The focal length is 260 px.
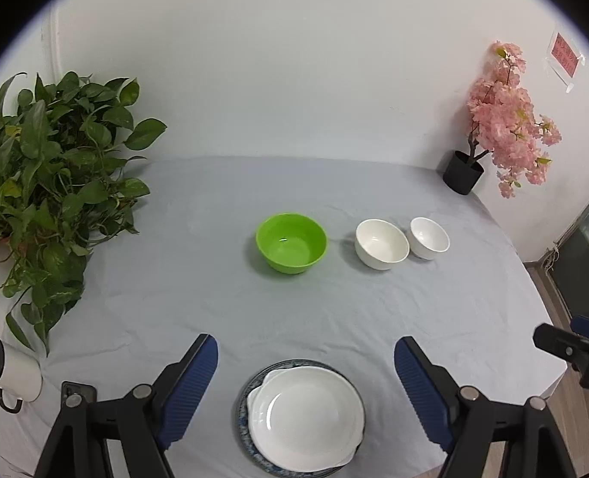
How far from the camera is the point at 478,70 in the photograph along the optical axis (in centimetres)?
50.1

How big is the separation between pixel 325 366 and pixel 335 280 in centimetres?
15.5

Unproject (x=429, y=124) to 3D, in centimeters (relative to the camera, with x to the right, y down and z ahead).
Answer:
(39.0, -34.9, 64.9)

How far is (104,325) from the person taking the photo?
323mm

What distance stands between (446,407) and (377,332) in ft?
1.156

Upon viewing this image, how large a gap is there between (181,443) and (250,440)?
3.73 inches

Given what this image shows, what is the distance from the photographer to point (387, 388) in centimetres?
32.4

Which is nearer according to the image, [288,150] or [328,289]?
[328,289]

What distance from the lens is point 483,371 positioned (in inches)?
13.61

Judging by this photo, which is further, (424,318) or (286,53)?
(286,53)

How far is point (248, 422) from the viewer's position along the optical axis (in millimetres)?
261

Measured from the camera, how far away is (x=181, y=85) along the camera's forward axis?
0.495 metres

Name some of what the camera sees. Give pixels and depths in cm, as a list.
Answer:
- smaller white ceramic bowl (429, 238): 54.6 cm
- black pot (463, 175): 68.0 cm
- larger white ceramic bowl (381, 244): 51.5 cm
- grey-clothed round table (200, 303): 38.1 cm
- blue-patterned round plate (244, 401): 28.4 cm

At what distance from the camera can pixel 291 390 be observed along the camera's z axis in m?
0.303

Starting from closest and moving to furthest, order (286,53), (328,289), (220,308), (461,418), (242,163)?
(461,418), (220,308), (328,289), (286,53), (242,163)

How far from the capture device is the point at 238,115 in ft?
1.913

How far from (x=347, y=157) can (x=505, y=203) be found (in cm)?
84.1

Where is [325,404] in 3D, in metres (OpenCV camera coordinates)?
(0.039, 0.216, 0.293)
